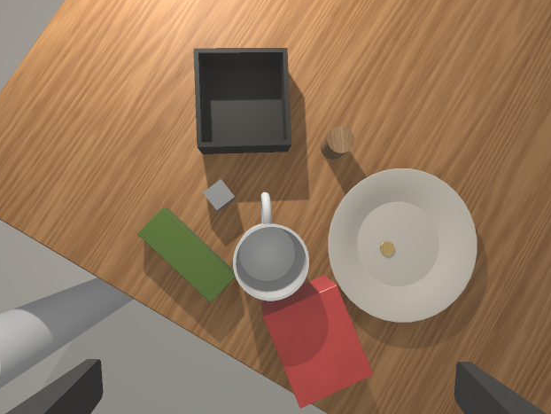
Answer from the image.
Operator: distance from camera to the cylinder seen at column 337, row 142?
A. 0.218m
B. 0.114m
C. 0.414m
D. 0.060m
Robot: C
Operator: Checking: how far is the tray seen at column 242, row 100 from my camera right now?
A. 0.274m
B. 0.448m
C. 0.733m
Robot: B
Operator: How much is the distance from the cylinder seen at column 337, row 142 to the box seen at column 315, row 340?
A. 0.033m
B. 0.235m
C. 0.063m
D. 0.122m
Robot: B
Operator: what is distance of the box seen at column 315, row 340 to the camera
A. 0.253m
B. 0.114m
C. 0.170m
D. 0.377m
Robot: D
